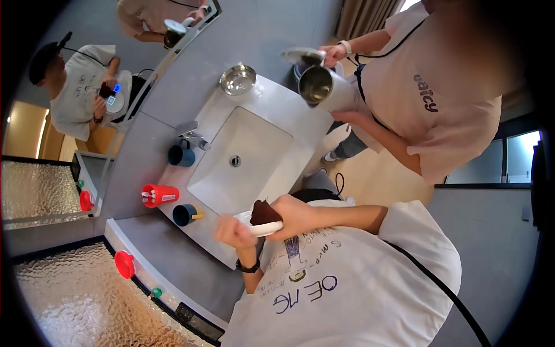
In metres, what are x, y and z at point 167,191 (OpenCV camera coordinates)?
(-0.438, 0.028, 0.652)

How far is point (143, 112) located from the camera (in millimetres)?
410

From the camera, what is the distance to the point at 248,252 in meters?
0.40

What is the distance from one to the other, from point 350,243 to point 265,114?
1.973 feet

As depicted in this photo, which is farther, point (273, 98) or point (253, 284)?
point (273, 98)

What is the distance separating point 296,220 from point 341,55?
55.1 cm

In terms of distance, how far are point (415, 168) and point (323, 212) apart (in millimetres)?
342

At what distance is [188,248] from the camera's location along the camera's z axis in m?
0.68

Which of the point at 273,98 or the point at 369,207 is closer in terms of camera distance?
the point at 369,207

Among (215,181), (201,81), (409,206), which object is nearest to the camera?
(409,206)

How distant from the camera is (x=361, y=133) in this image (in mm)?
683

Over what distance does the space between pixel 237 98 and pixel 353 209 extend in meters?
0.65

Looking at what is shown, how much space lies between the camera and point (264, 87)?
0.69 meters

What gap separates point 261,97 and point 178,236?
71.8cm

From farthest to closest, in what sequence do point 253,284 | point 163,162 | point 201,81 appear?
1. point 163,162
2. point 201,81
3. point 253,284

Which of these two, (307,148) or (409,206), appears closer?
(409,206)

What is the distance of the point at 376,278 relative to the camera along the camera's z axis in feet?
0.62

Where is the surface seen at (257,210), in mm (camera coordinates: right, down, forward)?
(-32, 53, 371)

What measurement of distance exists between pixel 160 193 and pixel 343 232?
0.63 metres

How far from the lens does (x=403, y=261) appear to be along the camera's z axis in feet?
0.61

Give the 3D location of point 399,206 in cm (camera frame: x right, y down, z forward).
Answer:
(28.9, 5.0, 32.8)

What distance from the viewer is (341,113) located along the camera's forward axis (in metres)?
0.54

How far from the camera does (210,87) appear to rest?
2.098 feet
